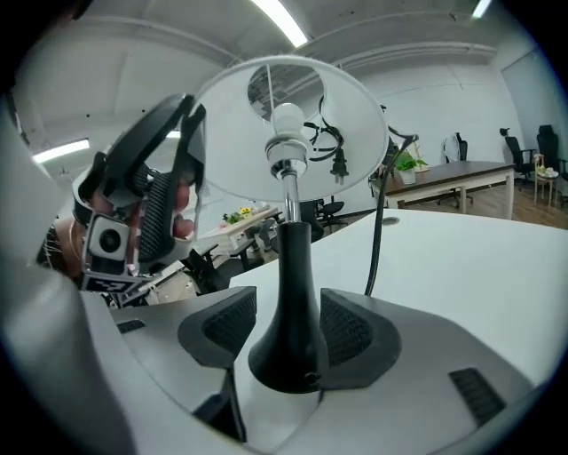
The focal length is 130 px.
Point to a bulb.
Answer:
(287,121)

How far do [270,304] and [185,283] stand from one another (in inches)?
115.70

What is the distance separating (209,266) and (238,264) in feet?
1.23

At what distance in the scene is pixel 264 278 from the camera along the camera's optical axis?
32.5 centimetres

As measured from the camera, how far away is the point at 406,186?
657 millimetres

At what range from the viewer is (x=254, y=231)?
2596mm

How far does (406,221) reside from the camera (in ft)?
1.03

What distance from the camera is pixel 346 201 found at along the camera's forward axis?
275.7 centimetres

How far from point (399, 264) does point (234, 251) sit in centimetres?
95.5

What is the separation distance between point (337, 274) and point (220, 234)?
1389 mm

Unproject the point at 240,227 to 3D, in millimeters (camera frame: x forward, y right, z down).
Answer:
(1534, -540, 52)

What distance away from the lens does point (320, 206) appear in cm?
263.3

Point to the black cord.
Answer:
(379, 221)

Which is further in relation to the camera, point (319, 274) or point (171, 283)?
point (171, 283)

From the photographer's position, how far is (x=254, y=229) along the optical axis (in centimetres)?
257.3

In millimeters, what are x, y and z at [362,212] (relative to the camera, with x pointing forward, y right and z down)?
(2653, 1648, -230)

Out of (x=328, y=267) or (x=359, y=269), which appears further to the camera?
(x=328, y=267)

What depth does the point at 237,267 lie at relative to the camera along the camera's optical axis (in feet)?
3.48

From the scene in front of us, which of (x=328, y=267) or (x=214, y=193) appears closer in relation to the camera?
(x=328, y=267)
